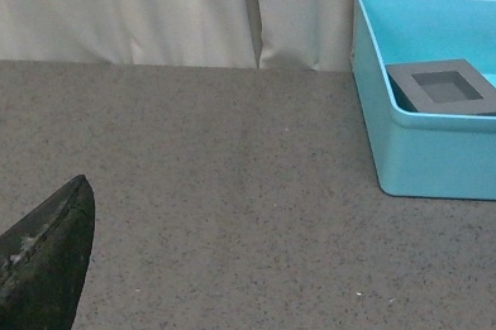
Q: what is distance of the square-recess cube at (444, 86) to the camera
A: About 48.3 centimetres.
Q: The box at (427, 153): still ahead of the fingertips after they advance 40 centimetres in the direction they face? Write 1 for yes and 0 for no.
A: 0
Q: Which way is the box at (427, 153) from the fingertips, left or right, and how far?
A: Right 13.8 centimetres.
Q: How far should the hand move laterally to line up with the square-recess cube at (444, 86)?
A: Right 17.6 centimetres.
